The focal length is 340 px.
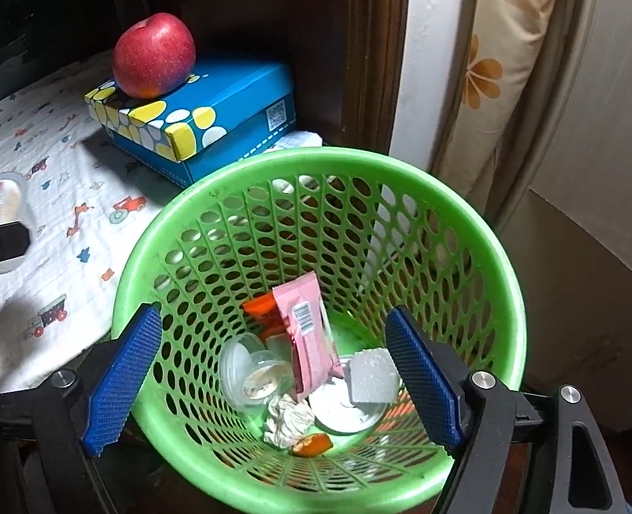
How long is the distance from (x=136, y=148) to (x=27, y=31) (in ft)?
2.071

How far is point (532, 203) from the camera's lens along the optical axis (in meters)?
0.456

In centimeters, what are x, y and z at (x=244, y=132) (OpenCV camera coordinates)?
(-6.9, -12.1, 31.3)

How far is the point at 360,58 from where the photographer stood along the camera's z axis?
27.7cm

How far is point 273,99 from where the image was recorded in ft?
1.019

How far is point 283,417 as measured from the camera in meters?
0.329

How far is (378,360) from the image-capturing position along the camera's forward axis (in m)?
0.361

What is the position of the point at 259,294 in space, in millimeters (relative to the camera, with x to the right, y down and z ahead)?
(-63, 43, 376)

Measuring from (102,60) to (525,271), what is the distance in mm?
1021

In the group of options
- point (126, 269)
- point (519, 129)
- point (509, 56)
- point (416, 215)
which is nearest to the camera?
point (126, 269)

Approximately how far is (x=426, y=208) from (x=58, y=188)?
0.427 m

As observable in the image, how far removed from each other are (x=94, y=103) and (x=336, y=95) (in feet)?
0.937

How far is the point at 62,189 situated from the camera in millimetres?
336

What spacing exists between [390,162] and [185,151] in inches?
6.77

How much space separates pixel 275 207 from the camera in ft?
0.991

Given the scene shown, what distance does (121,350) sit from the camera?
0.278 ft

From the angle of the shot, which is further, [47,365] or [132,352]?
[47,365]

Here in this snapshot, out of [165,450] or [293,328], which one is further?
[293,328]

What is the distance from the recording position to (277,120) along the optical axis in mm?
347

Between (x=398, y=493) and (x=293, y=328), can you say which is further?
(x=293, y=328)

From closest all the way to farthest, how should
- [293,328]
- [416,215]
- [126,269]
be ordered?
[126,269] < [416,215] < [293,328]

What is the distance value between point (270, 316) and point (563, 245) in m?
0.469

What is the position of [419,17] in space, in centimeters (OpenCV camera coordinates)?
(14.5, -29.9, 34.4)
